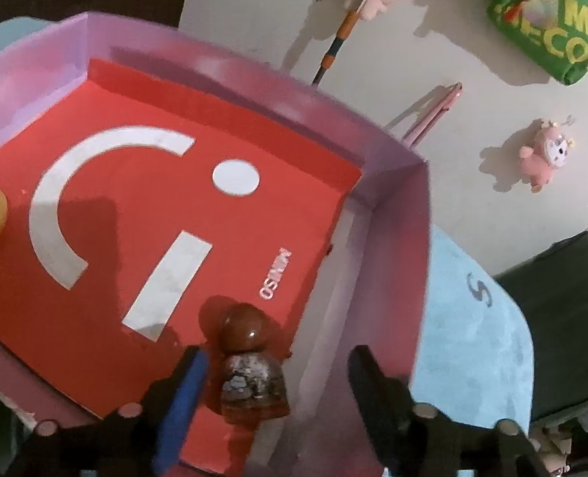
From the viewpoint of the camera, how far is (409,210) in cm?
18.0

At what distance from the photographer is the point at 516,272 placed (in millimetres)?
1098

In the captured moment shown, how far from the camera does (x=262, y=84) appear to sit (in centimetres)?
19.4

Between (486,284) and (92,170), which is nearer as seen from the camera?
(92,170)

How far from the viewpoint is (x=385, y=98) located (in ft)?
3.12

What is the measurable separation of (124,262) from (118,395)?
0.07 metres

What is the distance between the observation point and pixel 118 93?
207mm

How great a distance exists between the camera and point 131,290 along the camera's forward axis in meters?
0.14

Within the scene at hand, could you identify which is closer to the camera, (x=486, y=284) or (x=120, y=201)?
(x=120, y=201)

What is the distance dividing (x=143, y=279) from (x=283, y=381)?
0.293 ft

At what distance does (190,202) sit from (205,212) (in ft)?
0.04

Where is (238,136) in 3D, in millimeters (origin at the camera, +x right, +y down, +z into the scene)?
(-41, -78, 219)

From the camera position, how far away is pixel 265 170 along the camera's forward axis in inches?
8.47

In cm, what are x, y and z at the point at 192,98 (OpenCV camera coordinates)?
(-7.4, -10.8, 20.4)

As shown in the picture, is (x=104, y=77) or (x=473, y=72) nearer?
(x=104, y=77)

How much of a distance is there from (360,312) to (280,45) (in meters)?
1.10

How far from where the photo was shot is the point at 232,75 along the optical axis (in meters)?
0.19

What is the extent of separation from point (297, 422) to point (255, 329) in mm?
58

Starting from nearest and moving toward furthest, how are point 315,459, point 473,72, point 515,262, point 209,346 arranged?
point 315,459, point 209,346, point 473,72, point 515,262

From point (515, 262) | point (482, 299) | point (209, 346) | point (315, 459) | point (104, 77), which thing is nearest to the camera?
point (315, 459)

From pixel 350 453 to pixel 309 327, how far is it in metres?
0.08

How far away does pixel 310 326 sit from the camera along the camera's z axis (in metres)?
0.17

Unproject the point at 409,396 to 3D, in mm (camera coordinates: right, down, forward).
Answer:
(36, 47, 79)
